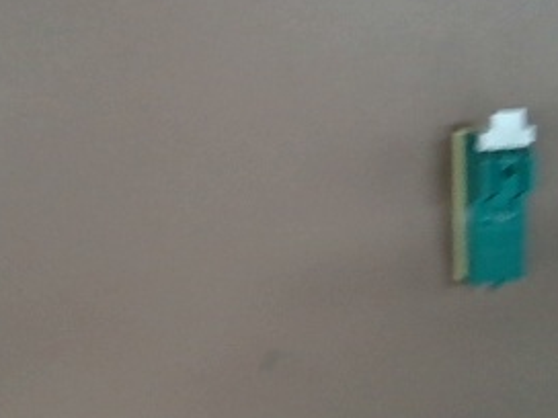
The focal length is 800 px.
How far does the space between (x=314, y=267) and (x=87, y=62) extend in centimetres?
24.1

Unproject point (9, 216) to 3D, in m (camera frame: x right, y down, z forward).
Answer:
(-0.207, 0.005, 0.590)

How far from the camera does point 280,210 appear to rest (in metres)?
0.636

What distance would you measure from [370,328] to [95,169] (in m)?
0.260

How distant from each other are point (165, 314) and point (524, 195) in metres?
0.292

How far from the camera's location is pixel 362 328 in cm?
66.6

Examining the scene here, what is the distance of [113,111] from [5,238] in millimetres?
129

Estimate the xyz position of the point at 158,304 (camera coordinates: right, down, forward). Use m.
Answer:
(-0.096, 0.076, 0.626)

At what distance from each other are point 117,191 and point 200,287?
10.1 centimetres

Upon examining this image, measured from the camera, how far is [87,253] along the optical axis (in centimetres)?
60.7

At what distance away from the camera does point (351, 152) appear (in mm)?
642

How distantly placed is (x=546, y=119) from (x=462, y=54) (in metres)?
0.090

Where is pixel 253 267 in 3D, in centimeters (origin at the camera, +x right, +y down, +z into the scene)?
(-2.2, 4.7, 63.8)

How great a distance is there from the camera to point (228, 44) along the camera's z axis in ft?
1.992

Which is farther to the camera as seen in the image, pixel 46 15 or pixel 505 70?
pixel 505 70

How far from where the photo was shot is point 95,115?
1.946 feet

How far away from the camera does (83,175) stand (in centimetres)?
59.8

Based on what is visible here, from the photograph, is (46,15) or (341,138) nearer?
(46,15)

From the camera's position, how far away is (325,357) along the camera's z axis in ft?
2.175

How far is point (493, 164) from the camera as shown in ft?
2.034
